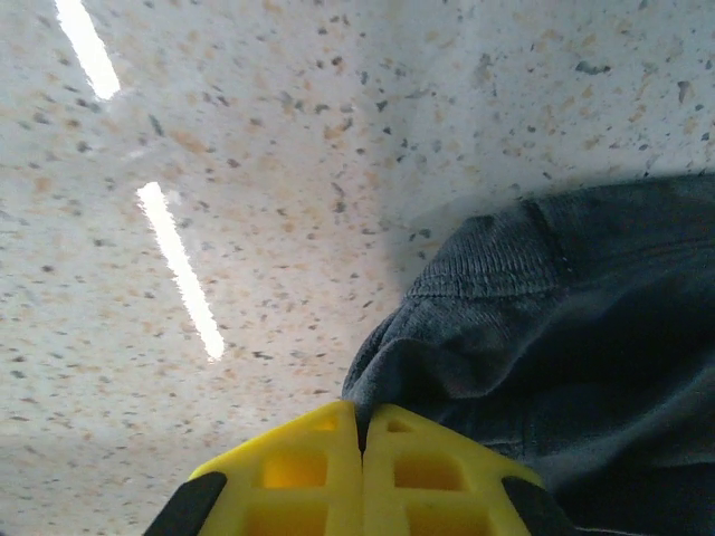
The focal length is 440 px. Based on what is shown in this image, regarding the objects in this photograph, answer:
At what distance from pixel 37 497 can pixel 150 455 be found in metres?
0.057

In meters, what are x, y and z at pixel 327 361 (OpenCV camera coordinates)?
(-0.010, 0.031, 0.145)

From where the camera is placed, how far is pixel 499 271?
104mm

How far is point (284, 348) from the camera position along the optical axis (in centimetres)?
14.0

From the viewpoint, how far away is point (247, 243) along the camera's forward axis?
11.7cm

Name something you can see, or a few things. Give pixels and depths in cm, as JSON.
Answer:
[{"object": "cloth", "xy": [447, 335], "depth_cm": 10.4}]

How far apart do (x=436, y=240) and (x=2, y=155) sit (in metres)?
0.107

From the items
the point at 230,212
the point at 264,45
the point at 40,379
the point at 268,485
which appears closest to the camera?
the point at 268,485

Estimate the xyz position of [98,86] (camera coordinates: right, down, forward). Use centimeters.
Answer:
(-5.5, -3.9, 9.2)

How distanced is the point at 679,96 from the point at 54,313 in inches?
6.91

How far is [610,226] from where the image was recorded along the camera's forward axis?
11.0 centimetres

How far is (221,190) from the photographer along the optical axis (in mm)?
108

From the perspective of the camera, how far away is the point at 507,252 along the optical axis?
106 millimetres

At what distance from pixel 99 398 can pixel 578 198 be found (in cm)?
16.2

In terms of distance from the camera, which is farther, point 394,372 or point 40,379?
point 40,379

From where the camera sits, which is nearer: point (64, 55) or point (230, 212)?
point (64, 55)

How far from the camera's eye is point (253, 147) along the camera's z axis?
102mm

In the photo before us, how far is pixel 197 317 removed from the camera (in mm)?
131
